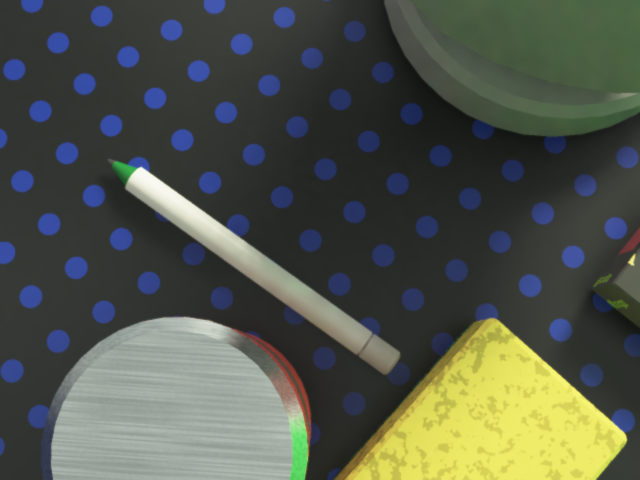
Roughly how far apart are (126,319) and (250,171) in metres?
0.08

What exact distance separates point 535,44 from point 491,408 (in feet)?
0.42

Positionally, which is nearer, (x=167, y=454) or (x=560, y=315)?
(x=167, y=454)

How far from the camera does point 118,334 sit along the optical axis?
0.24 metres

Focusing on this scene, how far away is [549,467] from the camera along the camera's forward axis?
1.006 ft

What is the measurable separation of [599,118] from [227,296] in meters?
0.16

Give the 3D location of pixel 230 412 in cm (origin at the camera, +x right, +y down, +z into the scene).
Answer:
(-2.5, 4.7, 23.8)

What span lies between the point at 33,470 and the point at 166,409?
134 millimetres

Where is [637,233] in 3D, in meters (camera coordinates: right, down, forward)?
(0.128, -0.003, 0.351)

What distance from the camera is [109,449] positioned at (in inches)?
9.31

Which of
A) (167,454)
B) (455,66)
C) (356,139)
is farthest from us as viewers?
(356,139)

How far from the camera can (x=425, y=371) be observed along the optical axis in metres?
0.35

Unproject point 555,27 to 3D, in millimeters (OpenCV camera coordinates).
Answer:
(76, -69, 281)

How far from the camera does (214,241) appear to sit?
0.34 metres

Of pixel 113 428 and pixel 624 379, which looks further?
pixel 624 379

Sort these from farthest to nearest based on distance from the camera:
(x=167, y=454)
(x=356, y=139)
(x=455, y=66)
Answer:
1. (x=356, y=139)
2. (x=455, y=66)
3. (x=167, y=454)

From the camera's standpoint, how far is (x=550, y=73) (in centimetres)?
31.7

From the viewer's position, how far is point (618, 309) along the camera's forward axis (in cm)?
34.9

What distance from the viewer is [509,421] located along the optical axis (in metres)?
0.31

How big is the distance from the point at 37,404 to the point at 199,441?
13.6 centimetres

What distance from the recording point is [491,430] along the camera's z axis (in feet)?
1.01

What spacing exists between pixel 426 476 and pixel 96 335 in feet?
0.47
